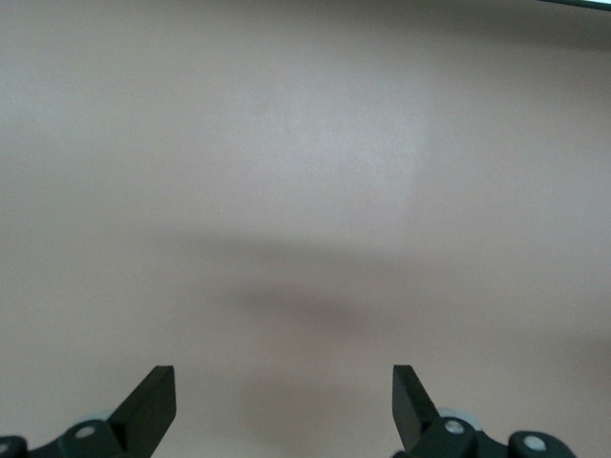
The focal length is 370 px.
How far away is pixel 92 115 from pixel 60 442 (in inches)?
19.99

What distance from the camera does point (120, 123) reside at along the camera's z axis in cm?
50.0

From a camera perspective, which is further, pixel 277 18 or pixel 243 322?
pixel 243 322

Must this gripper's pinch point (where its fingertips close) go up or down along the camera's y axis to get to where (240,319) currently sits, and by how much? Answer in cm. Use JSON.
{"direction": "down", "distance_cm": 6.4}

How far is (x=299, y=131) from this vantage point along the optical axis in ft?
1.624

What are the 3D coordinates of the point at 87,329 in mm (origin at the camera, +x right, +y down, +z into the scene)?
(-331, 144, 549)

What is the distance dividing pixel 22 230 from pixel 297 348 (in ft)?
1.419

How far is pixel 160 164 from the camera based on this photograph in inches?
19.96

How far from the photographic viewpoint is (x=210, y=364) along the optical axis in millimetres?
552

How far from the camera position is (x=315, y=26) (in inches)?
18.64

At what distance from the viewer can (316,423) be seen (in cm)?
56.6

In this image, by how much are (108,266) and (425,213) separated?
17.95 inches

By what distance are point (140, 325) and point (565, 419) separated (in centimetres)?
64.8

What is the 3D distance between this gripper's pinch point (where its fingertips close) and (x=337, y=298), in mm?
372

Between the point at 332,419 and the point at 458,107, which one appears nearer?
the point at 458,107

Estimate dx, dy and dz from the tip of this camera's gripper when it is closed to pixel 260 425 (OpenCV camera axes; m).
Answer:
(-0.064, 0.235, 0.404)

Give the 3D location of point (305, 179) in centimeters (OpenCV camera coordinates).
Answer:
(-0.3, -7.2, 50.4)

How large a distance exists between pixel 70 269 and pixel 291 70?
425mm

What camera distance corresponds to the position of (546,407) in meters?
0.545

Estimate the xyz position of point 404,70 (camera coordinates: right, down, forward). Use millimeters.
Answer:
(124, -212, 477)

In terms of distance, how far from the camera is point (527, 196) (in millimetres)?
491

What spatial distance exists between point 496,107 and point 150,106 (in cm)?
45.8

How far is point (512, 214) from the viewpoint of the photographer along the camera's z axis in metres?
0.496

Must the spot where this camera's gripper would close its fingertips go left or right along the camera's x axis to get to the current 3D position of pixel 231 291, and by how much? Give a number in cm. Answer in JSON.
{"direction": "left", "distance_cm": 10.1}
